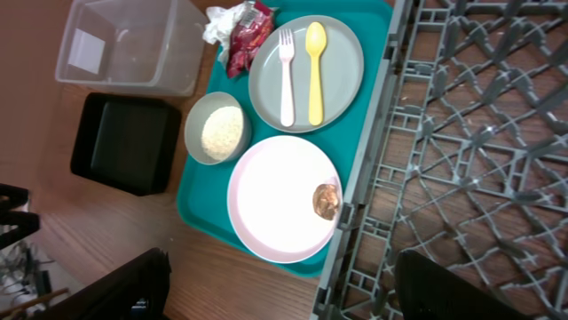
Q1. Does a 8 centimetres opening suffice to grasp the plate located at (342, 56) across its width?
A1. No.

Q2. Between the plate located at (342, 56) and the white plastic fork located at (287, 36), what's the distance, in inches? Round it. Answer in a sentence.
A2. The direct distance between the plate located at (342, 56) and the white plastic fork located at (287, 36) works out to 4 inches.

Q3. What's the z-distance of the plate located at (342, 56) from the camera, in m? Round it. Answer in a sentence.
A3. In camera coordinates, the plate located at (342, 56) has a depth of 0.43 metres.

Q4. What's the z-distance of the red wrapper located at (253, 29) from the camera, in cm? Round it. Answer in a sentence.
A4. The red wrapper located at (253, 29) lies at roughly 45 centimetres from the camera.

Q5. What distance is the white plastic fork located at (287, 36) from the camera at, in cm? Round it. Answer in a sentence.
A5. From the viewpoint of this photo, the white plastic fork located at (287, 36) is 46 centimetres away.

